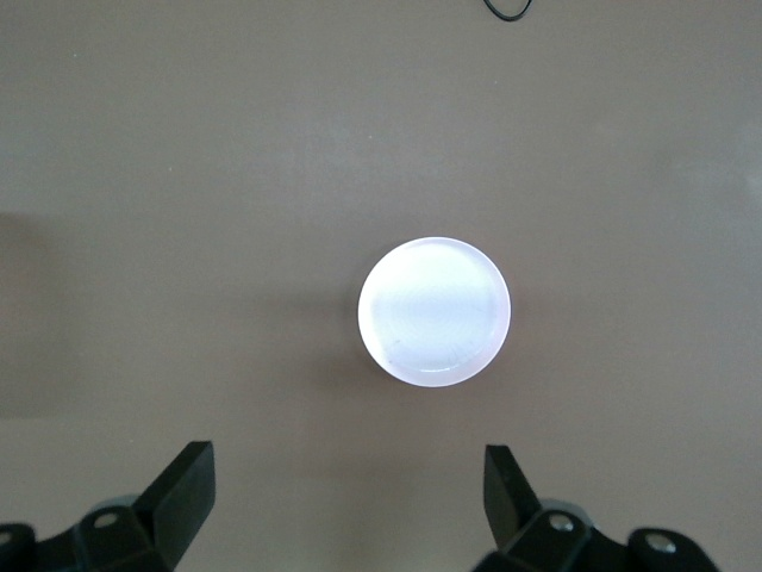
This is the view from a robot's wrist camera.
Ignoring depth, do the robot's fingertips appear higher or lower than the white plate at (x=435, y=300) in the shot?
Lower
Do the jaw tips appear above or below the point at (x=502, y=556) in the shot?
Above
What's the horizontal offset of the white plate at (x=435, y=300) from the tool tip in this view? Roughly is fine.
77 mm right
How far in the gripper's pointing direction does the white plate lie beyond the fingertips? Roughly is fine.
About 405 mm
